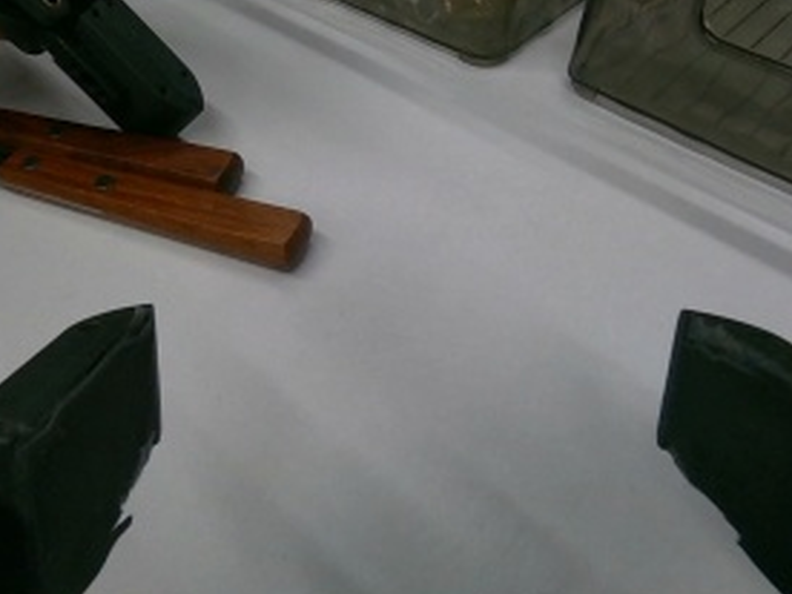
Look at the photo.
Question: How far apart, point to point, are the fork at (x=147, y=182) and the handle at (x=256, y=231)? Answer in centimetres. Roughly is fine.
Answer: 4 cm

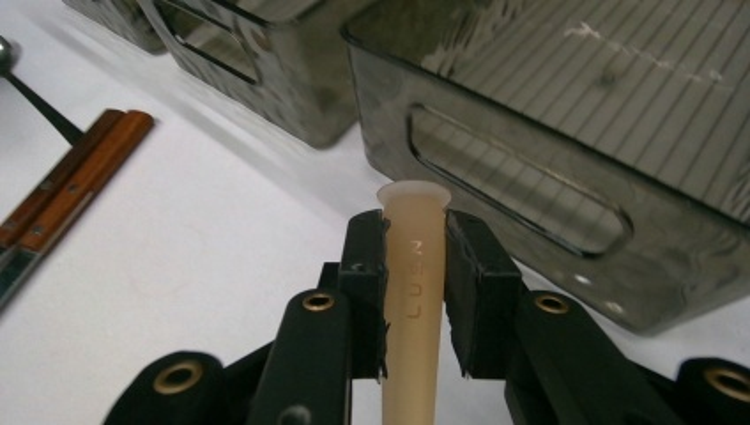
Question: How far apart, point to point, are the wood-handled knife at (x=45, y=215) and the tan handle at (x=82, y=186)? Answer in centimetres. Roughly is fine.
Answer: 2 cm

